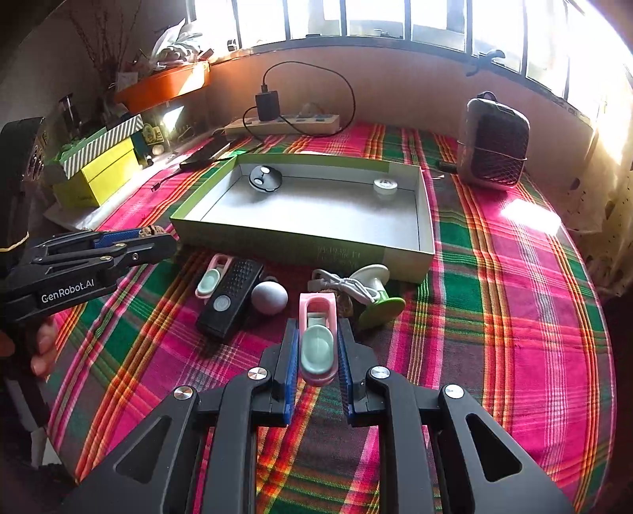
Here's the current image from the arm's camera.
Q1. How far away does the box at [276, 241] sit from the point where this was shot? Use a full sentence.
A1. In this image, the depth of the box at [276, 241] is roughly 0.193m.

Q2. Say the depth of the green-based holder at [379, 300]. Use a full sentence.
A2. From the viewpoint of this photo, the green-based holder at [379, 300] is 0.151m away.

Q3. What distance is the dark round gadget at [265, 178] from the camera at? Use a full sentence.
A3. The dark round gadget at [265, 178] lies at roughly 0.281m from the camera.

